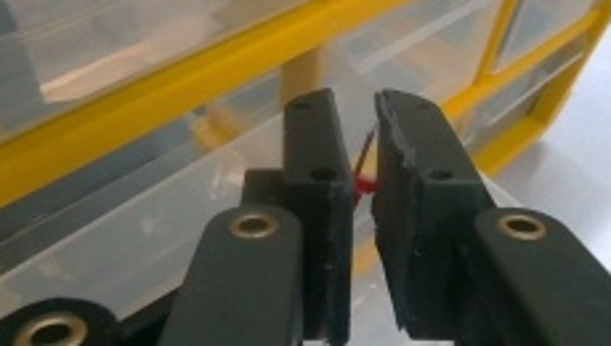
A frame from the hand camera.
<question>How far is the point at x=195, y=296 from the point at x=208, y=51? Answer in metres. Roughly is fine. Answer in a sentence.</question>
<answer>Measured in 3D, the distance from the point at x=195, y=296 to the point at x=208, y=51 is 0.09 meters.</answer>
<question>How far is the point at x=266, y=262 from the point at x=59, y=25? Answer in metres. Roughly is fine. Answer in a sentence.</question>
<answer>Measured in 3D, the distance from the point at x=266, y=262 to the point at x=59, y=25 is 0.08 meters.</answer>
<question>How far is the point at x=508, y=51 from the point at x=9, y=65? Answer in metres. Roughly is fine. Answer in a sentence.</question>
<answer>Measured in 3D, the distance from the point at x=508, y=51 to the point at x=9, y=65 is 0.25 meters.</answer>
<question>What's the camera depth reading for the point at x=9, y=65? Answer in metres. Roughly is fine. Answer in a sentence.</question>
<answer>From the viewpoint of this photo, the point at x=9, y=65 is 0.12 meters away.</answer>
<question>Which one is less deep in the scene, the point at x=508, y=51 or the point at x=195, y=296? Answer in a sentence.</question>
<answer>Of the point at x=508, y=51 and the point at x=195, y=296, the lower depth value goes to the point at x=195, y=296.</answer>
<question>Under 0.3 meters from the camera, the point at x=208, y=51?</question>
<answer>yes</answer>
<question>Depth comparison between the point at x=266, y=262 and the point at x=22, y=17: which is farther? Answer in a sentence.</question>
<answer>For the point at x=266, y=262 versus the point at x=22, y=17, the deeper object is the point at x=22, y=17.</answer>
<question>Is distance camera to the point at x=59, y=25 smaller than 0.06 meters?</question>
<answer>no</answer>
